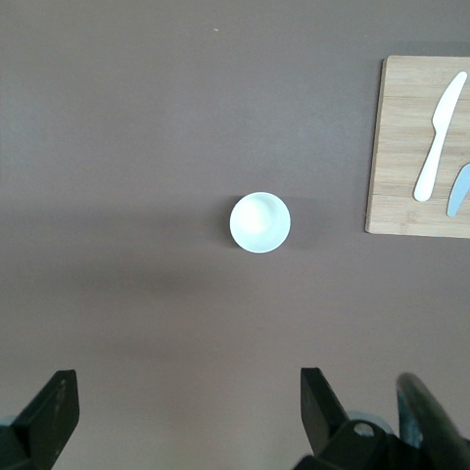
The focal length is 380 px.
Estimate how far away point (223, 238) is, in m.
0.565
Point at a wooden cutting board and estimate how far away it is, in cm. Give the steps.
Pixel: (398, 196)
Edge pixels: (444, 235), (450, 56)
Size in pixels = sqrt((450 - 444)**2 + (235 - 56)**2) = 179 px
Physical size ~ 23.9 cm
Distance = focal length * physical size / size in pixels = 380 * 23.9 / 179 = 50.7 cm
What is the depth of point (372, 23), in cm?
50.2
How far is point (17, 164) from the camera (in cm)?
56.3
